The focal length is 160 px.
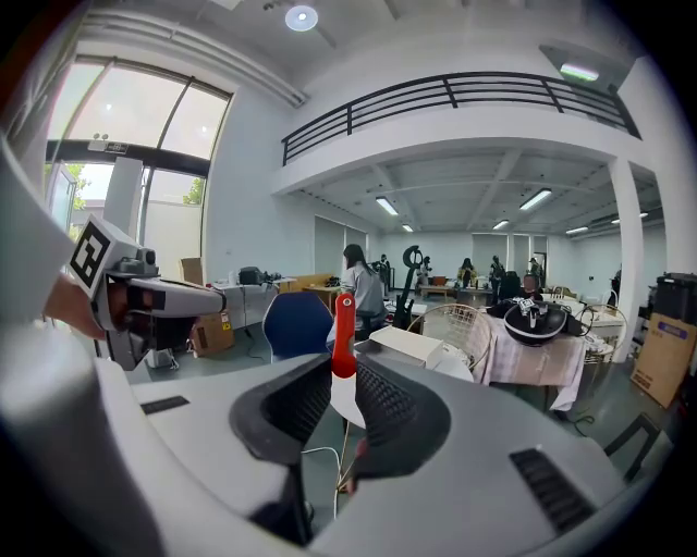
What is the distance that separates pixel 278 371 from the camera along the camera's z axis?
0.072 metres

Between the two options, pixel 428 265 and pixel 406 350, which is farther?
pixel 428 265

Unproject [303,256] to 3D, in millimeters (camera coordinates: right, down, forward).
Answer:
(-982, -438, 3625)

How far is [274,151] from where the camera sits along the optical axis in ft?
8.847

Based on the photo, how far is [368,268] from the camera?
142.8cm

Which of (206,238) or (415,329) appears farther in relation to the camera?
(206,238)

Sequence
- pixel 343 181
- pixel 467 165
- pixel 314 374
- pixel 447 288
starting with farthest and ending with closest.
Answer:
pixel 447 288 > pixel 343 181 > pixel 467 165 > pixel 314 374

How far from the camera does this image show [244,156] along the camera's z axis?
2234mm

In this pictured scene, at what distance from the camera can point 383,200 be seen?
3047mm

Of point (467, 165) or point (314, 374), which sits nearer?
point (314, 374)

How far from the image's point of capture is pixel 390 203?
3.224 m

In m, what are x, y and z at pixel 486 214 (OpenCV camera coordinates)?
(4.102, -1.787, 3.794)

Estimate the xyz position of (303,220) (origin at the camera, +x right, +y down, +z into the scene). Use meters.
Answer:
(-0.981, -1.251, 3.535)

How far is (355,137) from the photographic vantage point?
1.804 metres

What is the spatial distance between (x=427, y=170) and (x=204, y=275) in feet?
12.980

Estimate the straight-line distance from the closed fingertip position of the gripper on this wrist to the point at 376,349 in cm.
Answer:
55.6

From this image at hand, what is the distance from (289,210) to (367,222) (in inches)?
134.84

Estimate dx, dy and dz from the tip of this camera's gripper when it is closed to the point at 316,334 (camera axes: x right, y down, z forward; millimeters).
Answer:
(-196, 344, 946)

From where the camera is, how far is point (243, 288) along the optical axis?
1.953 meters

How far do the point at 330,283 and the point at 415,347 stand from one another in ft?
11.572

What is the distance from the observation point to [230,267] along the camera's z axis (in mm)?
2332

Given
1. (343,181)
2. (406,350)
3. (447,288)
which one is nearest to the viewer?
(406,350)

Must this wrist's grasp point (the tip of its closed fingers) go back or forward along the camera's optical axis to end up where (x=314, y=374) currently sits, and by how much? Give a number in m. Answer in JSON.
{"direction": "back", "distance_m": 0.022}

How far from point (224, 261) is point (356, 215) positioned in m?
4.178

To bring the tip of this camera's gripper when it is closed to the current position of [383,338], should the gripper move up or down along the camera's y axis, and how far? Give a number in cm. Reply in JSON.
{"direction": "down", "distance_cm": 19.3}

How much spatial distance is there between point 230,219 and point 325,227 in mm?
2354

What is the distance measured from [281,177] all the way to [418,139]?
2345mm
